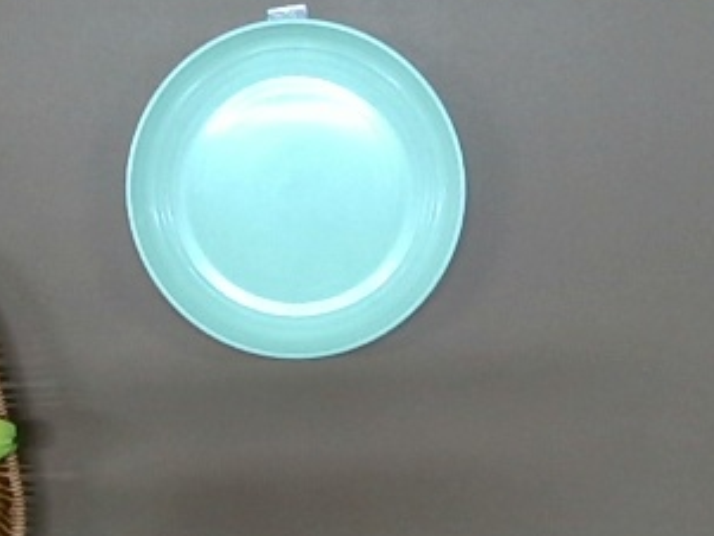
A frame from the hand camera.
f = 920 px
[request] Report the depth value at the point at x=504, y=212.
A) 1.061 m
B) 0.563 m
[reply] B
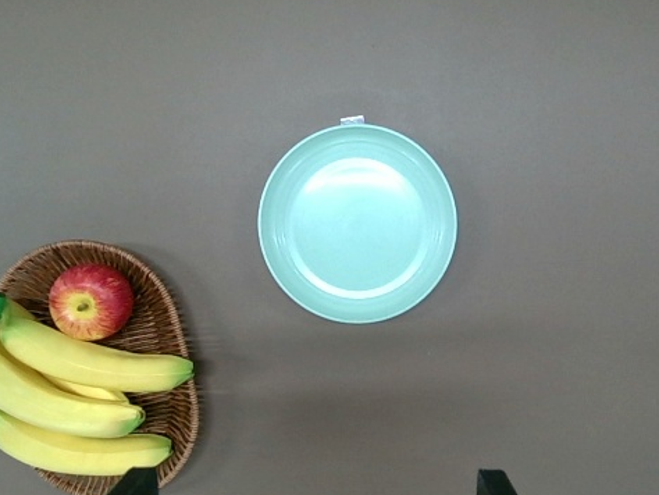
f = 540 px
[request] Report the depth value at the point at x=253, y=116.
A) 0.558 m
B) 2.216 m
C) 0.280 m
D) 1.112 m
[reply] A
